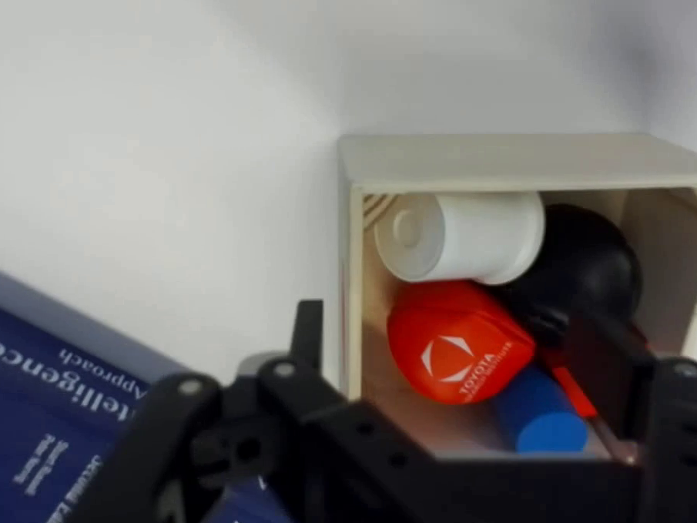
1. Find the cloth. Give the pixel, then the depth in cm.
Cloth not found.
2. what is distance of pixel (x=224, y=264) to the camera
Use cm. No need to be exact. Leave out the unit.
25
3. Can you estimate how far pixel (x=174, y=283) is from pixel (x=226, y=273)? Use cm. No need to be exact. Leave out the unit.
2
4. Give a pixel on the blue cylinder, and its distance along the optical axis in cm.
(x=537, y=414), 22 cm
